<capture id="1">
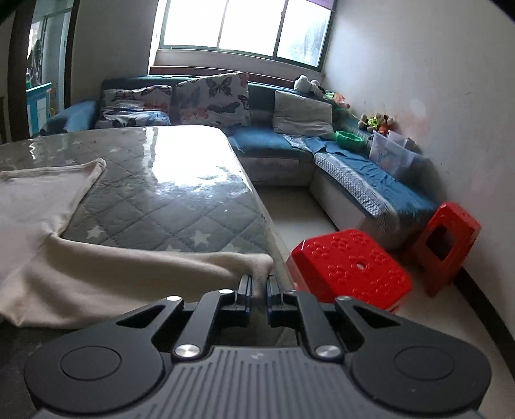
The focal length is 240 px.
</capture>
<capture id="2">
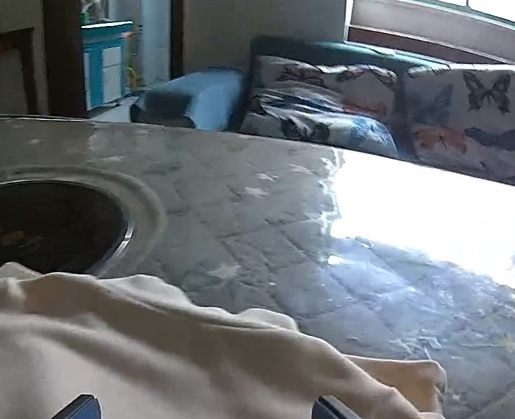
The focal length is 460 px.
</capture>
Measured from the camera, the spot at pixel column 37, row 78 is 2.46 m away.
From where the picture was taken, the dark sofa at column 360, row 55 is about 1.95 m away.
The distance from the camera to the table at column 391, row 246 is 0.37 m.
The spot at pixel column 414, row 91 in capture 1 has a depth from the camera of 1.47 m.
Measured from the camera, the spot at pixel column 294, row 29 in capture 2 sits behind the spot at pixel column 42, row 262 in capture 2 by 1.75 m.
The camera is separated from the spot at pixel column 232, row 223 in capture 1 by 0.30 m.
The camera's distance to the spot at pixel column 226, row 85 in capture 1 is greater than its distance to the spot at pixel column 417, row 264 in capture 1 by 0.40 m.
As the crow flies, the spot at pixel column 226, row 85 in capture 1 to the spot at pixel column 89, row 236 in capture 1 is 1.92 m.
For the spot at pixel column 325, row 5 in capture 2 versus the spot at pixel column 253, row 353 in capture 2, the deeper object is the spot at pixel column 325, row 5 in capture 2.
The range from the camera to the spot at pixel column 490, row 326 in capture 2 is 0.29 m.
